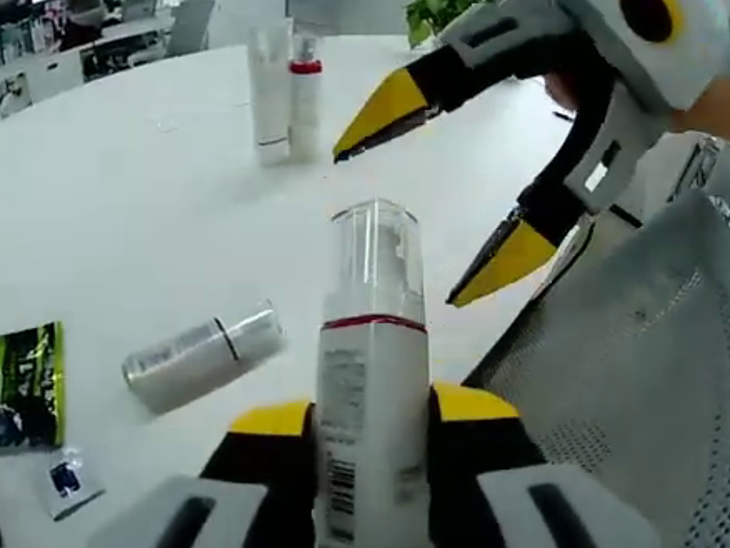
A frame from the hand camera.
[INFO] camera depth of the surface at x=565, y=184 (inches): 4.8
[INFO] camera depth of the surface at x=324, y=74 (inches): 29.6
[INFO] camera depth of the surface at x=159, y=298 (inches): 10.5
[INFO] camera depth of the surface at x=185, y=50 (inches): 63.1
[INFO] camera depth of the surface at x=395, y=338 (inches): 3.9
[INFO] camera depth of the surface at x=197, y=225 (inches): 13.2
